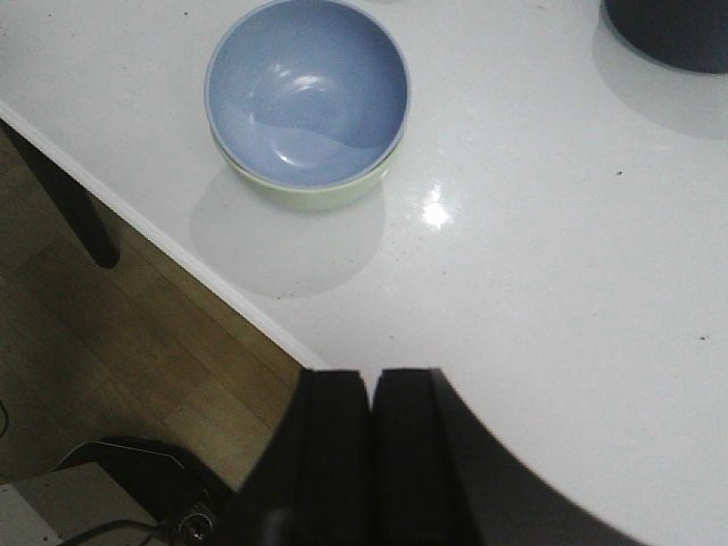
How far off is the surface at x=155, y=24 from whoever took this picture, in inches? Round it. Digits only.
20
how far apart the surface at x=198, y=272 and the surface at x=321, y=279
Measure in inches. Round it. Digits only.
3
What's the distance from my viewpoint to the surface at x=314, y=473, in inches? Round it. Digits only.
3
